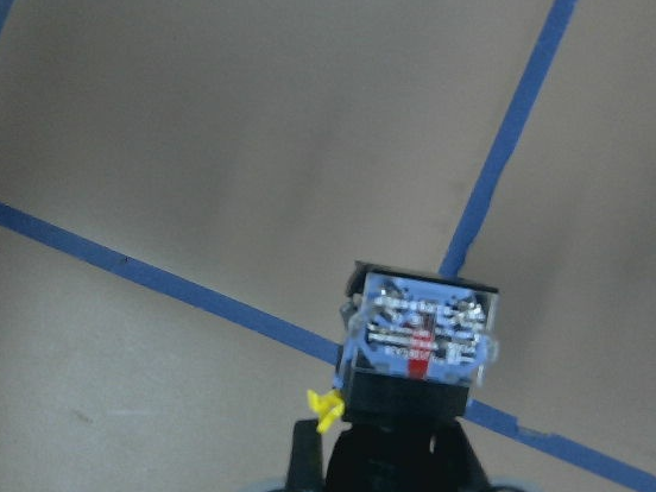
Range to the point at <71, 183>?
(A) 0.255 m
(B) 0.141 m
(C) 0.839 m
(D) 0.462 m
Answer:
A
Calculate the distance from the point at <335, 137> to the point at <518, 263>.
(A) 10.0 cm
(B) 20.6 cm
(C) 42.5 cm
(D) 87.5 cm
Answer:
A
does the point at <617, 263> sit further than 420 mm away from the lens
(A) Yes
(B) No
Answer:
B
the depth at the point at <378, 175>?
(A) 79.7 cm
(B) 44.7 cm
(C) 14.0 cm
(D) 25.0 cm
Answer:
D
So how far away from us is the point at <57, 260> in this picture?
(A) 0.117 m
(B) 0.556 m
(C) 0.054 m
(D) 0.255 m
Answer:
D
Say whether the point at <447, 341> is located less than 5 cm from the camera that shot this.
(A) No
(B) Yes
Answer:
A
